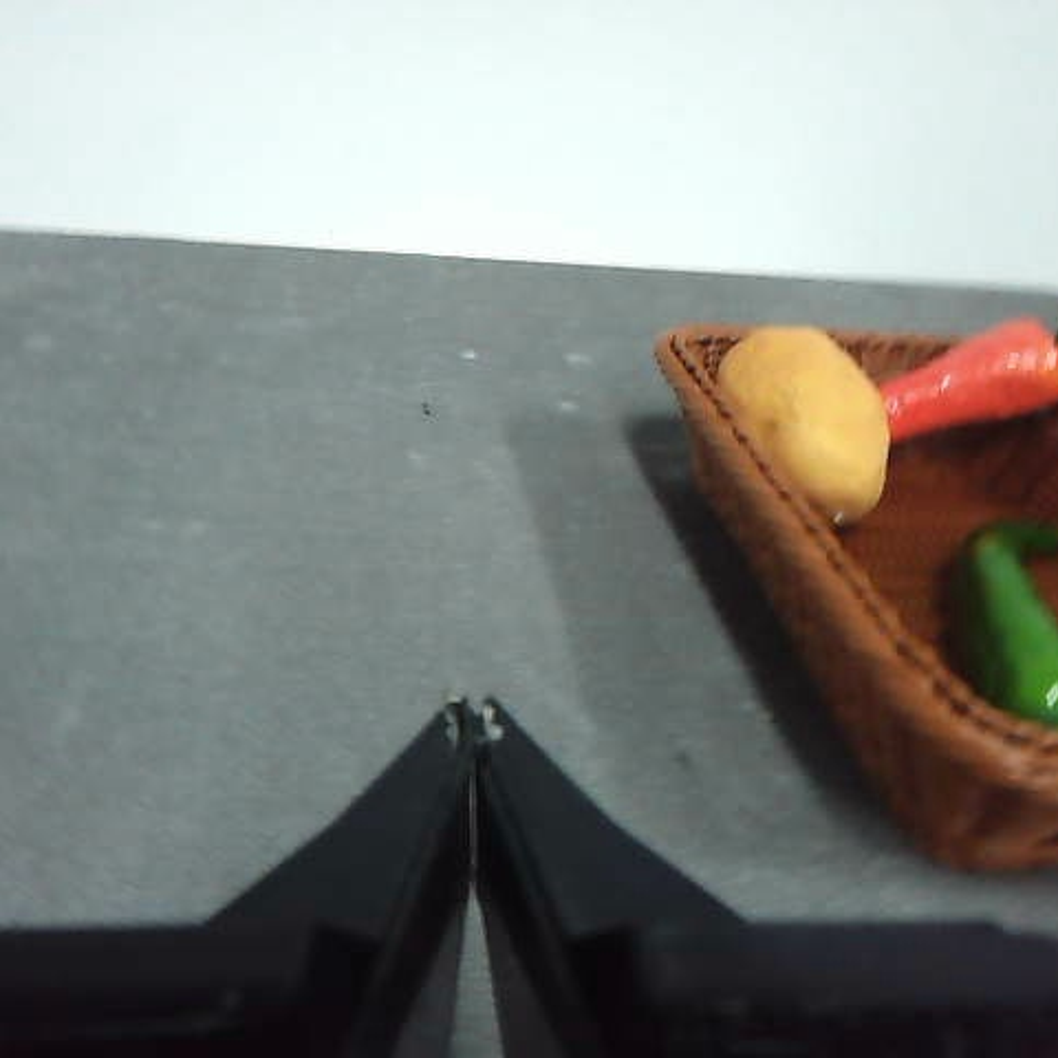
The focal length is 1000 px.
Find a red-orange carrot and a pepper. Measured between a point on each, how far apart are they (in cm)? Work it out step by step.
Red-orange carrot: at (970, 380), depth ≈ 43.8 cm
Pepper: at (1021, 631), depth ≈ 31.1 cm
Gap in the image plane ≈ 10.8 cm
Depth gap = 43.8 - 31.1 = 12.7 cm
Distance = √(gap in the image plane² + depth gap²) = √(10.8² + 12.7²) = 16.7 cm
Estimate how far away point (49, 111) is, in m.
0.656
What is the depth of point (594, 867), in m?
0.087
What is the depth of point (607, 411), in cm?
52.4
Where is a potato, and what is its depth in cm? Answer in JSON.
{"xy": [810, 417], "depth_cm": 38.0}
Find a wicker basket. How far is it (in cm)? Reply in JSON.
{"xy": [898, 706], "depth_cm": 24.8}
